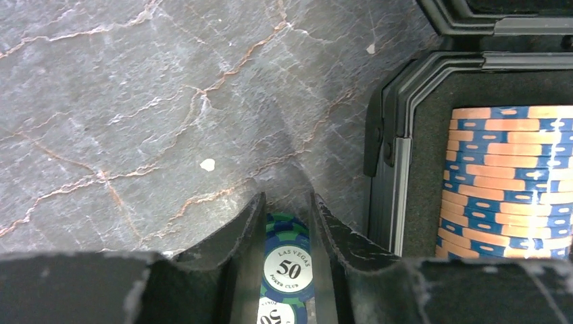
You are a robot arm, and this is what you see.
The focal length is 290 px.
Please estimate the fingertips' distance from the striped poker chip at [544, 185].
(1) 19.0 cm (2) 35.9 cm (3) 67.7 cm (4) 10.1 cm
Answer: 4
